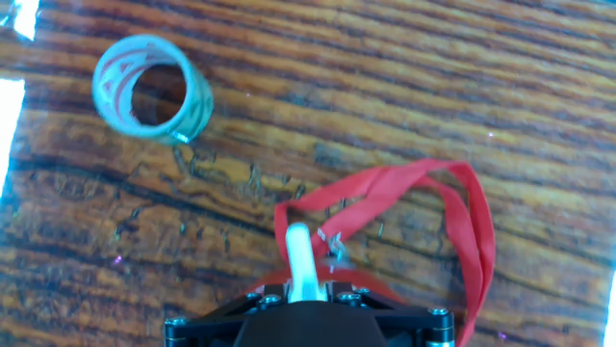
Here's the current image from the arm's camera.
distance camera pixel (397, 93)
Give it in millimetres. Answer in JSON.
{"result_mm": 423}

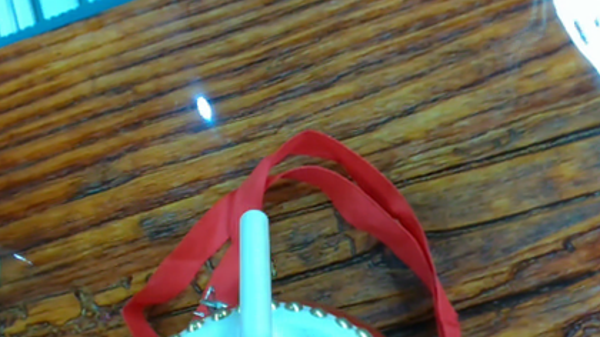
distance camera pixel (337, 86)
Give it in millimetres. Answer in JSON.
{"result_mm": 498}

